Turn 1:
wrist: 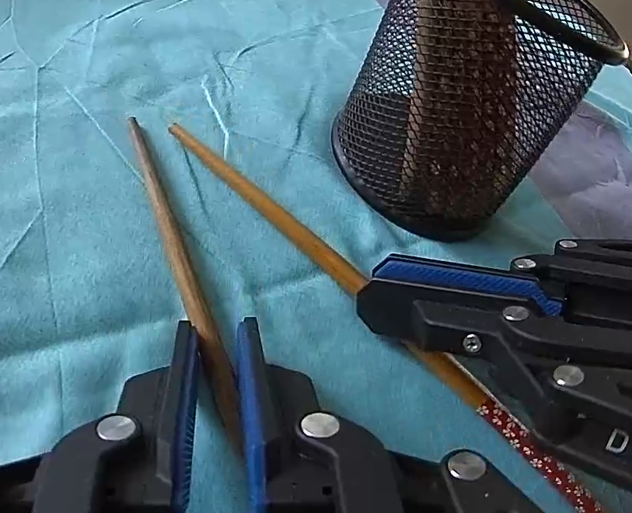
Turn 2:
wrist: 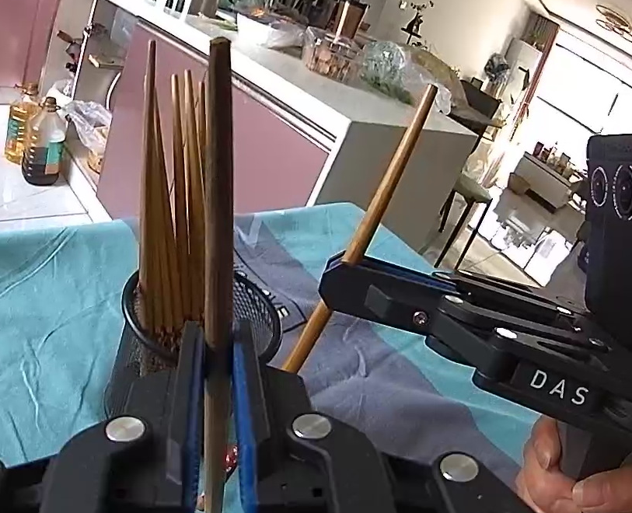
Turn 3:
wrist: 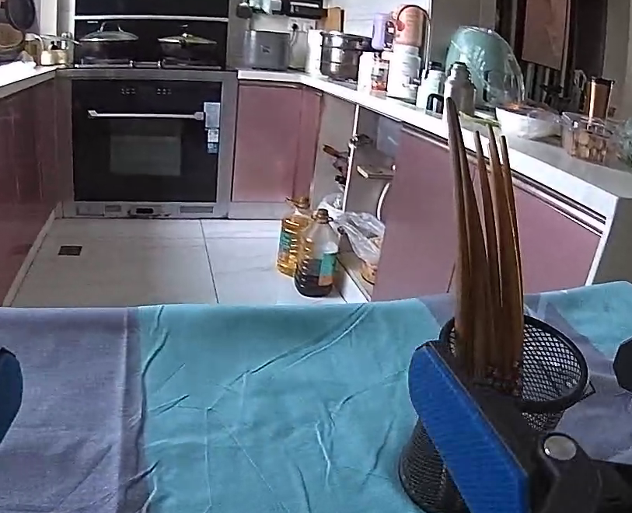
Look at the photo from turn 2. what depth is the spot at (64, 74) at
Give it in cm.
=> 166.2
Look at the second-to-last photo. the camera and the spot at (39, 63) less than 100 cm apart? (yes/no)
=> no
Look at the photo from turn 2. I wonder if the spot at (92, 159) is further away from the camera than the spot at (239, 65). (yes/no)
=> yes
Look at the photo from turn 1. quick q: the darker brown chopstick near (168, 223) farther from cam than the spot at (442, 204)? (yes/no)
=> no
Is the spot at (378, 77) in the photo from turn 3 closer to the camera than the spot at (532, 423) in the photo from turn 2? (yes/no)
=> no
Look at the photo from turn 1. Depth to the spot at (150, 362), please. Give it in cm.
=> 12.1
